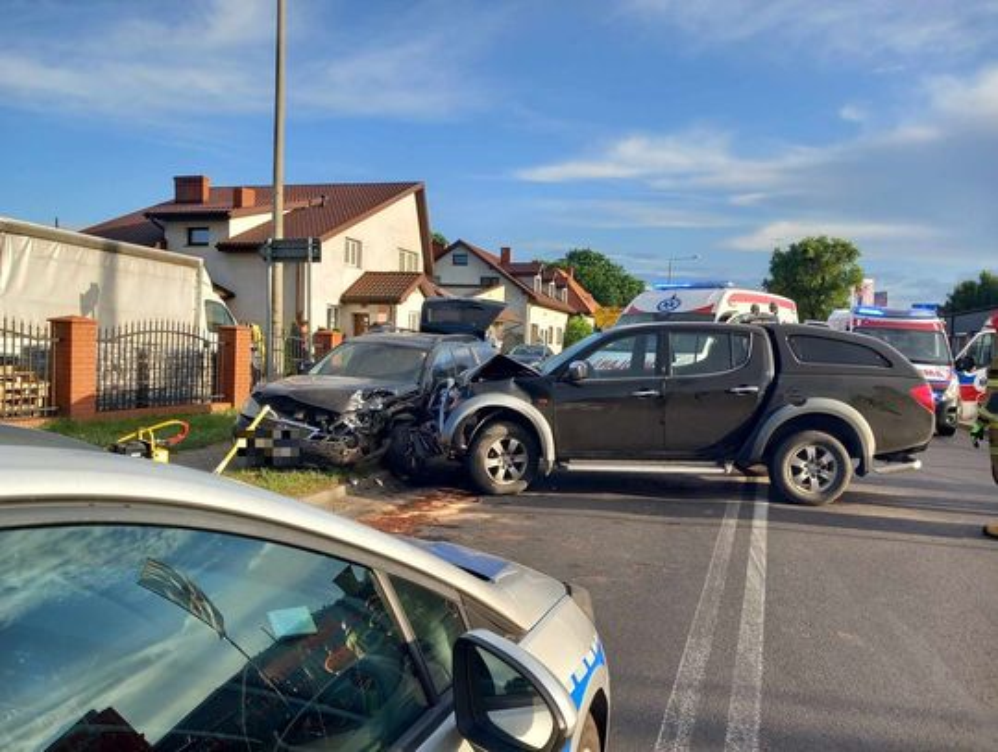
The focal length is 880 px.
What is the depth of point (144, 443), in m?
4.053
